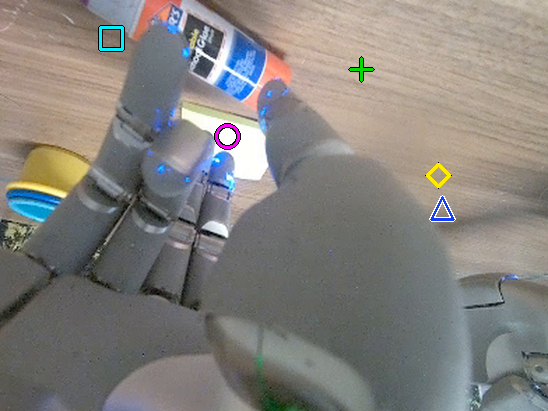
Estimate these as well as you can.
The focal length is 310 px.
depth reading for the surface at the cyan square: 17 cm.
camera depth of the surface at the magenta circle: 23 cm.
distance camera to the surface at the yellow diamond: 27 cm.
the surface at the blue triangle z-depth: 33 cm.
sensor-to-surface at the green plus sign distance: 18 cm.
